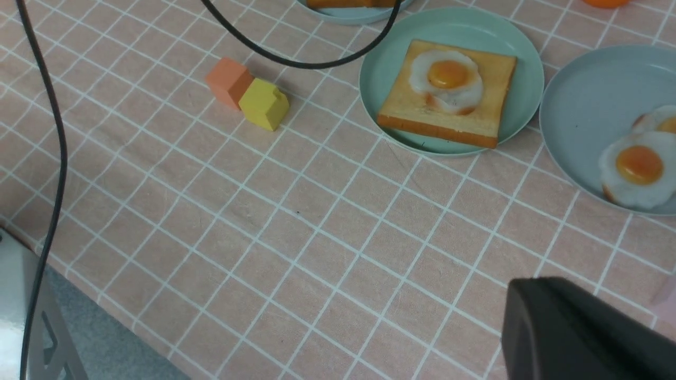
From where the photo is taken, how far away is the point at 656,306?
1.265ft

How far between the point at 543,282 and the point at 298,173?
0.402 metres

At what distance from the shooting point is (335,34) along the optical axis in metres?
0.565

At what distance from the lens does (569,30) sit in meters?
0.524

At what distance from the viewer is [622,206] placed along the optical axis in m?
0.433

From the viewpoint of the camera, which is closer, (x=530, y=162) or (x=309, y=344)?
(x=309, y=344)

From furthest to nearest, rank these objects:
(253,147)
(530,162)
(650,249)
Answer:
(253,147) > (530,162) > (650,249)

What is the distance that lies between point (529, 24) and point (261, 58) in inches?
12.03

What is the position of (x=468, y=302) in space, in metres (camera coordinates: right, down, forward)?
(0.105, 0.090, 0.418)

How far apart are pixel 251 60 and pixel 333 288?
0.960ft

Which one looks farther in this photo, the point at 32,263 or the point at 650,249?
the point at 32,263

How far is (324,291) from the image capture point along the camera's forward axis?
0.438 m

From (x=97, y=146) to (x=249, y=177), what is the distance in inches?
7.29

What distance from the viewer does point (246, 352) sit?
424 millimetres

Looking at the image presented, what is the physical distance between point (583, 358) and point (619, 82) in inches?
19.20

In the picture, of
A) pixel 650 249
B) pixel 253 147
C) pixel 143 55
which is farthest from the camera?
pixel 143 55

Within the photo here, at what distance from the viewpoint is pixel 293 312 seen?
0.434 meters

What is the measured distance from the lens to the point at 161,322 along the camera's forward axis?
1.460 feet

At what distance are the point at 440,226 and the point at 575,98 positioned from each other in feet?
0.638

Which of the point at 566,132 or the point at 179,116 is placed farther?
the point at 179,116

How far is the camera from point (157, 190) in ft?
1.656

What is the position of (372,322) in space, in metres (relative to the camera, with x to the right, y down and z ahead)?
(0.021, 0.109, 0.422)

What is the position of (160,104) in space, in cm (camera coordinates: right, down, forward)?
(-21.6, -10.9, 55.3)
